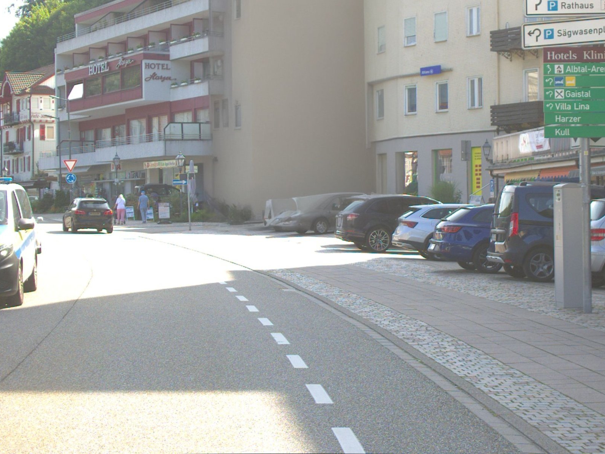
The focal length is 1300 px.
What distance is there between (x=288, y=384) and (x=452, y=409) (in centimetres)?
180

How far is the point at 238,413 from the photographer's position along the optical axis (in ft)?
30.9

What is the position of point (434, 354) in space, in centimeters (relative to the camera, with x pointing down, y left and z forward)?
(130, -136, 1338)

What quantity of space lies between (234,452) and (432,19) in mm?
63652

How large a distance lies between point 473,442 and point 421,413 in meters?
1.07

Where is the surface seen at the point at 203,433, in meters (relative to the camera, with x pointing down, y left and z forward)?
(1.37, 0.66, 8.64)

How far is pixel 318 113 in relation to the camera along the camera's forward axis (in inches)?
3099

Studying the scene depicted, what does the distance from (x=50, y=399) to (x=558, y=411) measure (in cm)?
387

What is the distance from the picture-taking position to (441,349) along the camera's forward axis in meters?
13.7

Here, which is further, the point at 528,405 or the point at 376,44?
the point at 376,44

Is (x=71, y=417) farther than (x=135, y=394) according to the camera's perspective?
No

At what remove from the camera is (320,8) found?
259 ft

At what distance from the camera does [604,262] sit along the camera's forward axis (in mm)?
21102

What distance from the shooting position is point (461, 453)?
8075 millimetres

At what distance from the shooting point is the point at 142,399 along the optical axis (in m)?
10.1

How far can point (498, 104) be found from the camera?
216 feet

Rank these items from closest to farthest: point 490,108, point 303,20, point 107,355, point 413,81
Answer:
point 107,355 < point 490,108 < point 413,81 < point 303,20

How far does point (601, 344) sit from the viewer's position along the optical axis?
13864 mm

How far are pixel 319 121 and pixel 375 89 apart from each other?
580cm

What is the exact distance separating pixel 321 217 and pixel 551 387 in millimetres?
38420

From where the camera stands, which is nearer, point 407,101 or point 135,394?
point 135,394

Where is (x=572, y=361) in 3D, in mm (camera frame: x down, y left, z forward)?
(1287, -2605, 12560)

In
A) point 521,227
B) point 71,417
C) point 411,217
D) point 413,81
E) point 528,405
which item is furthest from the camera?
point 413,81
